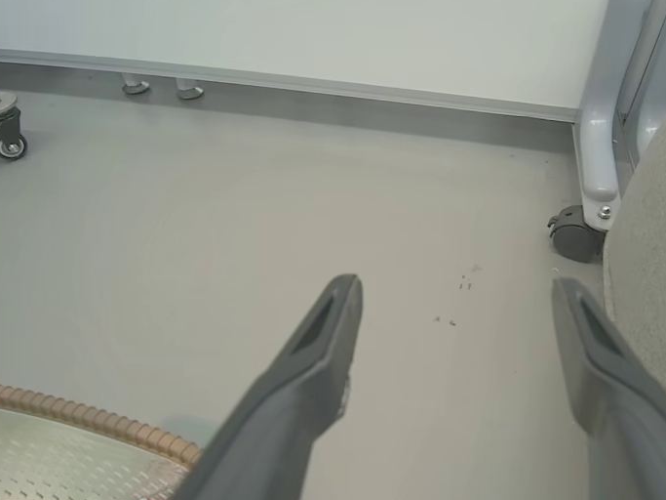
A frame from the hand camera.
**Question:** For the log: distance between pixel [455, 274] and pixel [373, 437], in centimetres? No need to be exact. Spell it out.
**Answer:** nineteen centimetres

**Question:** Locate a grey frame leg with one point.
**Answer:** [600, 144]

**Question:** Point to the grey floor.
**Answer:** [204, 224]

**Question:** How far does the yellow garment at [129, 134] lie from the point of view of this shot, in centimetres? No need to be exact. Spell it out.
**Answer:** not in view

